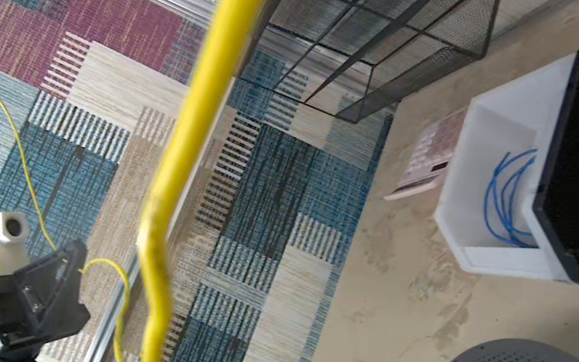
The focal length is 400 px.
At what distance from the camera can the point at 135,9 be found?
2.804 feet

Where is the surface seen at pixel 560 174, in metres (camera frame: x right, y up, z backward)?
(0.211, 0.004, -0.393)

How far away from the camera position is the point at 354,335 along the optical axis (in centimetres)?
70.8

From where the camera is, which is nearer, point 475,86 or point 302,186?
point 475,86

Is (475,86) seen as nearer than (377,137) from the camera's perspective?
Yes

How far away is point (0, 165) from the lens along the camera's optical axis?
2.372 feet

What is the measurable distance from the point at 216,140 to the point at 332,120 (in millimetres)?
267

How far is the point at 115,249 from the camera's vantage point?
781 millimetres

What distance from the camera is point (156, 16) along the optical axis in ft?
2.845

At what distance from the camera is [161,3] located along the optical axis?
87.1 centimetres

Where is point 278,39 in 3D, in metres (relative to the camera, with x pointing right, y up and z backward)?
(-0.034, 0.281, -0.883)

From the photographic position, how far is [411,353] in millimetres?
573

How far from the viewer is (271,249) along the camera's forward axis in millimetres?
885

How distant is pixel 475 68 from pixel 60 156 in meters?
0.766

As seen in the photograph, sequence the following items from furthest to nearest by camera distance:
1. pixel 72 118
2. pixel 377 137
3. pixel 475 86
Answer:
pixel 377 137 > pixel 72 118 > pixel 475 86

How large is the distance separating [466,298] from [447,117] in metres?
0.282

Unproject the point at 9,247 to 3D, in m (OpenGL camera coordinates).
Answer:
(-0.294, -0.066, -0.368)

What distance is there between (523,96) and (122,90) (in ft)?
2.259

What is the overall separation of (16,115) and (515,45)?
2.875ft

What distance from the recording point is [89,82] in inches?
31.62

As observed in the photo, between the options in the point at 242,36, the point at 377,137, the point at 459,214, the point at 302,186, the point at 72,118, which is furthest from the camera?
the point at 377,137

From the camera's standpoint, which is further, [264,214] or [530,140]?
[264,214]

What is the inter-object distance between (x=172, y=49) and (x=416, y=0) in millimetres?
480
